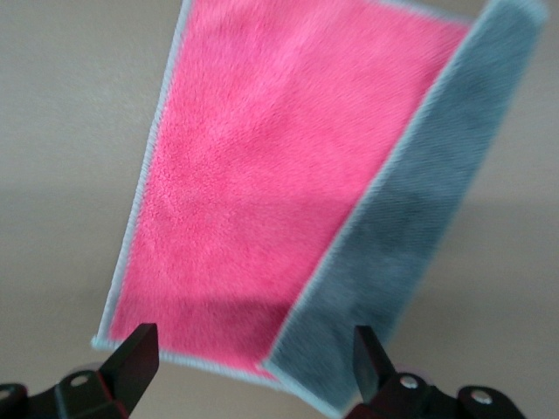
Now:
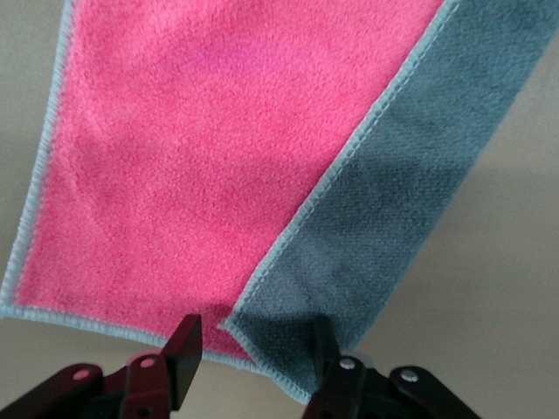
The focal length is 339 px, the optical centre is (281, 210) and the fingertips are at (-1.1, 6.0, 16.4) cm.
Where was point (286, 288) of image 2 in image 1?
[316, 326]
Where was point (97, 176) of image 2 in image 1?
[169, 241]
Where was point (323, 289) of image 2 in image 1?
[346, 323]
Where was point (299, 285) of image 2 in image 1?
[325, 323]
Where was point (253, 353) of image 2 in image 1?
[289, 382]
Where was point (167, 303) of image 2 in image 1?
[219, 336]
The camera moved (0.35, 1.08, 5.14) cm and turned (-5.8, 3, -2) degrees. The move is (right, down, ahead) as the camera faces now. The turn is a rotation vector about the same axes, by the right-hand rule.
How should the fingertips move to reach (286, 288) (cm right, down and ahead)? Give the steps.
Same point in image 1: (316, 326)
Lens distortion: small
Without the rotation = (316, 326) rotated by (5.8, -3, 2) degrees = (294, 289)
Shift in x = 294 - 286 = 8 px, too small to triangulate
Estimated depth: about 15.8 cm
Right of the camera = (x - centre x) * depth / focal length = (286 - 281) * 15.8 / 339 = 0.2 cm
Down from the camera = (y - centre y) * depth / focal length = (288 - 210) * 15.8 / 339 = 3.6 cm
From the fingertips = (right, down, depth) - fingertips = (0.2, 3.6, 15.8) - (-1.1, 6.0, 16.4) = (1.3, -2.4, -0.6) cm
Is that point where the fingertips would close? no
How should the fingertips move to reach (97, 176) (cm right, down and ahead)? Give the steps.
Same point in image 1: (169, 241)
Lens distortion: small
Without the rotation = (169, 241) rotated by (5.8, -3, 2) degrees = (149, 203)
Shift in x = 149 - 97 = 52 px
Pixels from centre = 149 - 281 = -132 px
Depth = (focal length * move right - pixels from centre * move ahead) / shift = (339 * 0.35 - (-132) * 5.14) / 52 = (118.65 - (-678.48)) / 52 = 797.13 / 52 = 15.3 cm
Right of the camera = (x - centre x) * depth / focal length = (97 - 281) * 15.3 / 339 = -8.3 cm
Down from the camera = (y - centre y) * depth / focal length = (176 - 210) * 15.3 / 339 = -1.5 cm
From the fingertips = (right, down, depth) - fingertips = (-8.3, -1.5, 15.3) - (-1.1, 6.0, 16.4) = (-7.2, -7.5, -1.1) cm
Is that point where the fingertips would close? no
